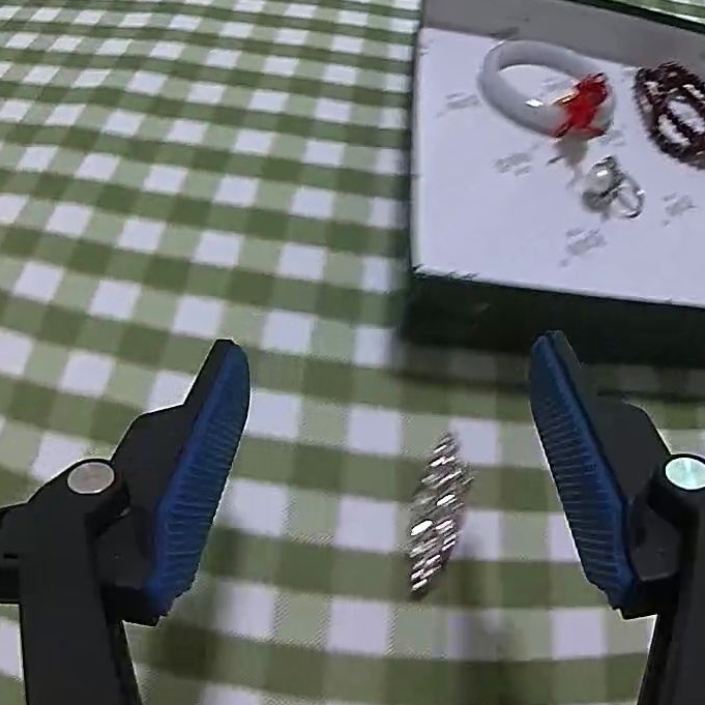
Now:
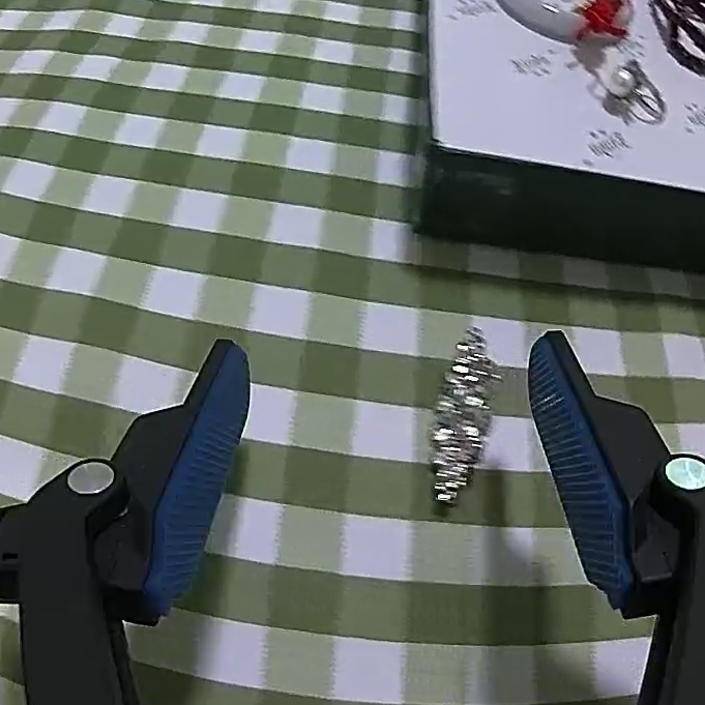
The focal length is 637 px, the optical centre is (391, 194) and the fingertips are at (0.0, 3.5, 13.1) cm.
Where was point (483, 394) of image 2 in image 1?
[458, 492]
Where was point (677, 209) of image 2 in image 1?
[647, 316]
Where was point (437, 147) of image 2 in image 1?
[418, 270]
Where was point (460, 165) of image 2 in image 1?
[440, 283]
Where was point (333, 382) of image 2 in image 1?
[320, 479]
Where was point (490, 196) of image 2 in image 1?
[468, 305]
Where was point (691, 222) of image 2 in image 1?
[660, 325]
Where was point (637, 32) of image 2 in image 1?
[619, 121]
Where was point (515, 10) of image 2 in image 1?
[499, 104]
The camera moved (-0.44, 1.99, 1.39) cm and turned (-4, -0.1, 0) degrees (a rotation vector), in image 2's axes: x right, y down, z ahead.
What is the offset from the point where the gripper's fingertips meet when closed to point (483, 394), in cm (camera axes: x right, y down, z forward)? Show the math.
In image 1: (458, 492)
Lens distortion: too large to triangulate
Depth by eye ≈ 14.8 cm
Right of the camera ≈ 2.2 cm
Down from the camera ≈ 4.9 cm
Offset = (right, down, depth) - fingertips = (2.2, 4.9, 14.8) - (0.0, 3.5, 13.1) = (2.2, 1.4, 1.7) cm
Is that point where the fingertips would close? maybe
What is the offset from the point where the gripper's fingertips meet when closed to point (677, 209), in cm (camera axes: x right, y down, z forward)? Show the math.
In image 1: (647, 316)
Lens distortion: too large to triangulate
Depth by eye ≈ 16.5 cm
Right of the camera ≈ 8.0 cm
Down from the camera ≈ 0.4 cm
Offset = (right, down, depth) - fingertips = (8.0, 0.4, 16.5) - (0.0, 3.5, 13.1) = (8.0, -3.1, 3.4) cm
Is that point where the fingertips would close? no
